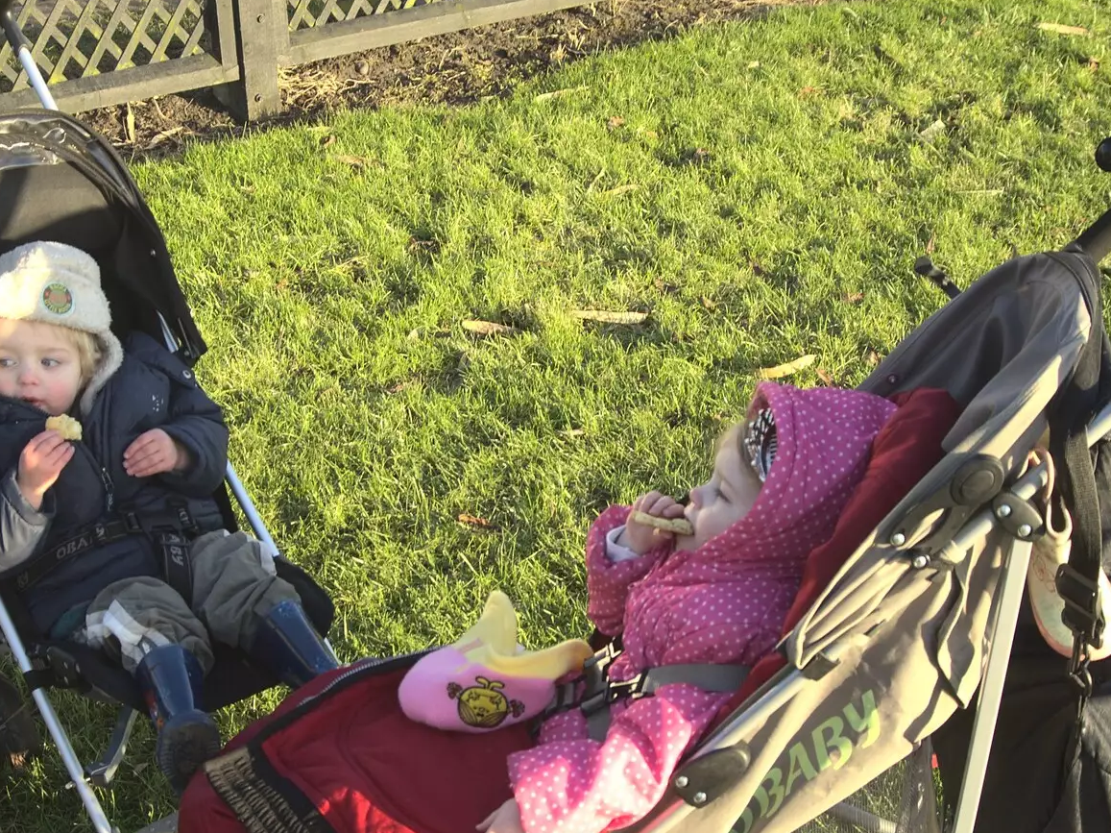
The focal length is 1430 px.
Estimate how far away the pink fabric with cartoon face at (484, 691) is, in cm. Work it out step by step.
Endpoints: (406, 672), (537, 715)
Physical size: about 25.9 cm
Size in pixels = sqrt((537 - 406)^2 + (715 - 672)^2) = 138 px
Distance = focal length * physical size / size in pixels = 1430 * 25.9 / 138 = 268.4 cm
